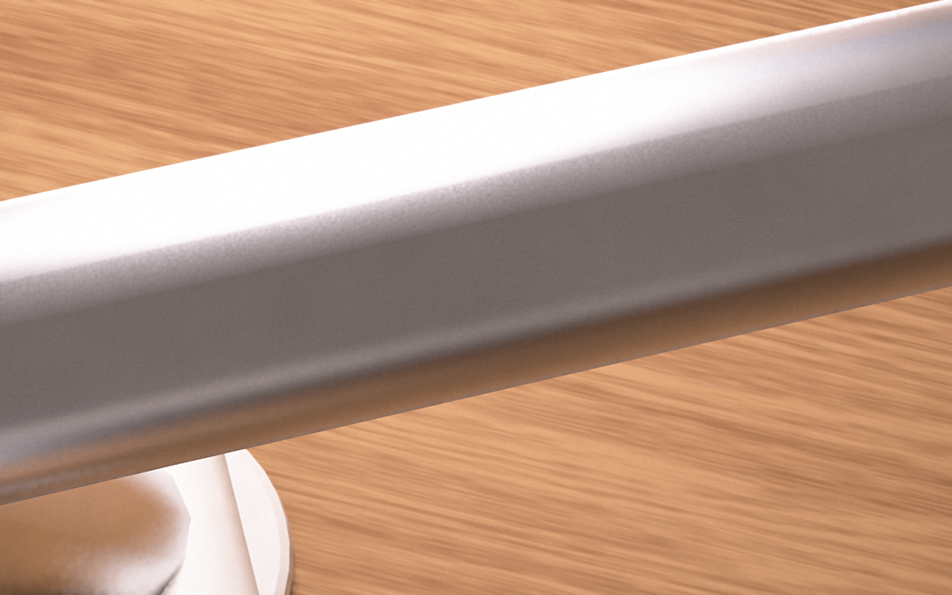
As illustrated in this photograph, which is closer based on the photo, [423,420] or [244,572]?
[244,572]

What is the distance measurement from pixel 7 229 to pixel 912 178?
236 millimetres

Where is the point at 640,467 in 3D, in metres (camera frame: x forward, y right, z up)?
(1.173, 0.077, -0.080)

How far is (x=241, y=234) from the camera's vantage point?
24.98 inches

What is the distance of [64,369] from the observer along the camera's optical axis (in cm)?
62.6

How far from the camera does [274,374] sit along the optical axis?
638 mm

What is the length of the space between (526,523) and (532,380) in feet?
1.66

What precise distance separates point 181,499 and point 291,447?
14.9 cm

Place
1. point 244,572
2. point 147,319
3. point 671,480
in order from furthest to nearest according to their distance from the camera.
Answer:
point 671,480, point 244,572, point 147,319

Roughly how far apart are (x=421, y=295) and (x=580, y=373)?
548 millimetres

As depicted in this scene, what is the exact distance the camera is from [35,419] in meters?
0.63

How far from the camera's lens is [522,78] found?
1211 millimetres

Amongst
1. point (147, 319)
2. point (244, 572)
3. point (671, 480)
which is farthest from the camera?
point (671, 480)

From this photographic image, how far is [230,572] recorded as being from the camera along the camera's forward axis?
1.04m

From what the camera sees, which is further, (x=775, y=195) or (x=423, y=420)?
(x=423, y=420)

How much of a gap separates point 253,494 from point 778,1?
0.35 meters

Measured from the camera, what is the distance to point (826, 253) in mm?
659

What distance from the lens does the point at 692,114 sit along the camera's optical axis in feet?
2.15

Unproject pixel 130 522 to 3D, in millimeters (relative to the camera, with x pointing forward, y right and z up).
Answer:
(946, -131, -85)

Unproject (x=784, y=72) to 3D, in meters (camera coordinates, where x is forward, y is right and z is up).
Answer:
(0.663, 0.082, 0.060)

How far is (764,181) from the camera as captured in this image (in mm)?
649

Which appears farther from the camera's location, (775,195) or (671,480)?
(671,480)

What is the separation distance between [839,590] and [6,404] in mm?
618
